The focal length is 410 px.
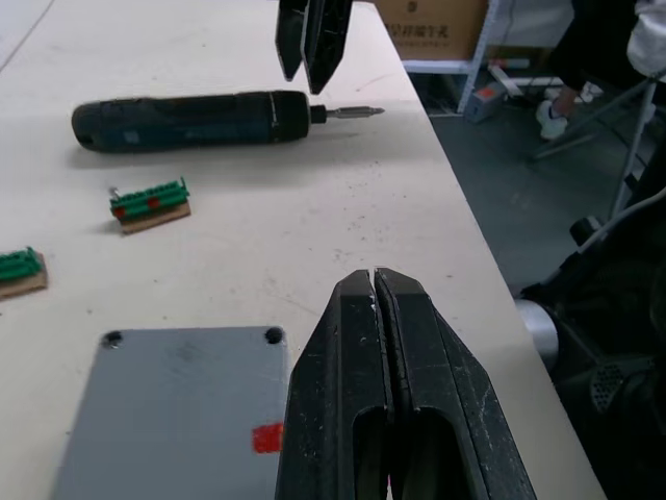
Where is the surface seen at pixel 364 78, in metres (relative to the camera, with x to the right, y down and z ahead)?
(0.030, -0.173, 0.414)

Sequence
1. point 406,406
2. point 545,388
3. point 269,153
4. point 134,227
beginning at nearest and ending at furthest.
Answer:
point 406,406 < point 545,388 < point 134,227 < point 269,153

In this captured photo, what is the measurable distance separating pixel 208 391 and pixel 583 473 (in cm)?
17.9

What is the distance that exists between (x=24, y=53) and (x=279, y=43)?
0.279 m

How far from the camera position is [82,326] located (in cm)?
21.9

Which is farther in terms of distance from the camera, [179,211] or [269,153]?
[269,153]

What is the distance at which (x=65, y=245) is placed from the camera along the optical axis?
0.828ft

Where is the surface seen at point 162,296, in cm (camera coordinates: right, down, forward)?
(-9.9, 2.7, 23.5)

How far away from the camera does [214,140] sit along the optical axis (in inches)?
12.34

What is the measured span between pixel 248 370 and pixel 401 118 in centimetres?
28.9

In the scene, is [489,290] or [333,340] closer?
[333,340]

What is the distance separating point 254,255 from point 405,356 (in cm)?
20.4

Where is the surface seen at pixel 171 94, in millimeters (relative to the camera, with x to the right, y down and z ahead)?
(-148, -140, 366)

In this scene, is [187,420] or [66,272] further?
[66,272]

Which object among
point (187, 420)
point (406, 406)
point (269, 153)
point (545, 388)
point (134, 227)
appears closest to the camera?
point (406, 406)

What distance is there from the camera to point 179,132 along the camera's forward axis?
0.985 ft

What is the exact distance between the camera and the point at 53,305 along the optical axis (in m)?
0.225

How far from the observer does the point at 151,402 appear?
0.146 metres

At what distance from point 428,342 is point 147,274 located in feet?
0.711

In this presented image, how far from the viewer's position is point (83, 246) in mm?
253

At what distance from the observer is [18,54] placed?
0.399 metres

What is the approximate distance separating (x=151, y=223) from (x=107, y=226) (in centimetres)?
2.9

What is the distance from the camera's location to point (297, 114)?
0.313m
